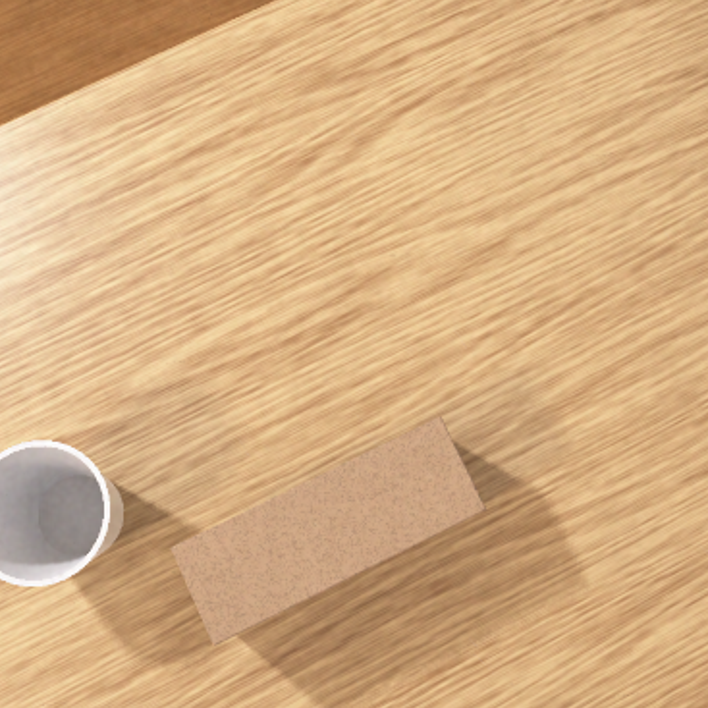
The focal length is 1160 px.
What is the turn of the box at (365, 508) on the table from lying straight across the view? About 26 deg.
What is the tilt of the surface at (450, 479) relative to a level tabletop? About 0 deg.
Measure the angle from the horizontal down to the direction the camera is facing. About 81 deg.
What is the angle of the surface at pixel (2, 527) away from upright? About 7 deg.
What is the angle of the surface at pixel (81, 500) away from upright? About 90 deg.
